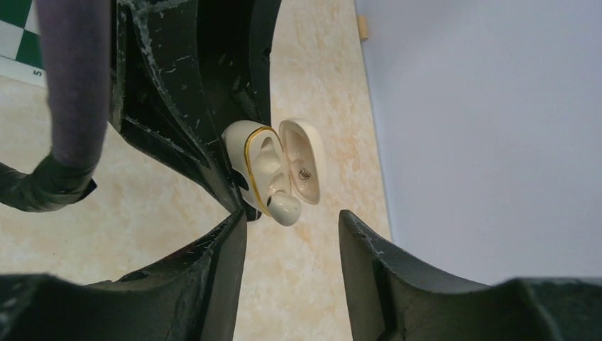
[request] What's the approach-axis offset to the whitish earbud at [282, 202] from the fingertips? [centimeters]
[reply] 0.9 centimeters
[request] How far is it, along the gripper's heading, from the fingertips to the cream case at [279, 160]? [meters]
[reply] 0.026 meters
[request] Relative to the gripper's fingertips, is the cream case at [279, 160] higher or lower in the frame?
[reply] Higher
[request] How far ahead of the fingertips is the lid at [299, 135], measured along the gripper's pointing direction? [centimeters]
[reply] 3.1 centimeters
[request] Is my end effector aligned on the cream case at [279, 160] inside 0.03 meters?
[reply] Yes
